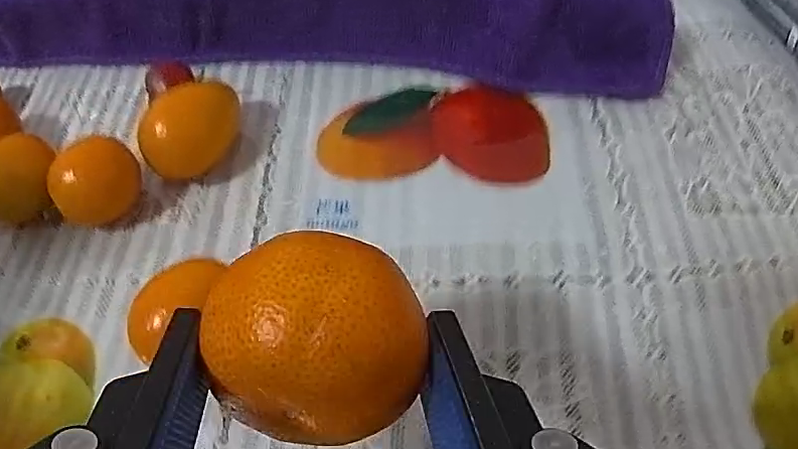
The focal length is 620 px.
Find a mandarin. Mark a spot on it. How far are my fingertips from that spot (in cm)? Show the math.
Where the fingertips would meet: pixel (319, 339), depth ≈ 12.9 cm
Mandarin: pixel (312, 335), depth ≈ 9.7 cm
Ahead = object depth − fingertip depth = 9.7 − 12.9 = -3.2 cm
Right of the fingertips ≈ -0.1 cm
Down from the fingertips ≈ -1.0 cm
Total distance = √(ahead² + right² + down²) = √((-3.2)² + (-0.1)² + (-1.0)²) = 3.4 cm
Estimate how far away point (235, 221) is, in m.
0.21
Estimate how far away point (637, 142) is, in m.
0.21
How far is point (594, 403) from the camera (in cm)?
14.8
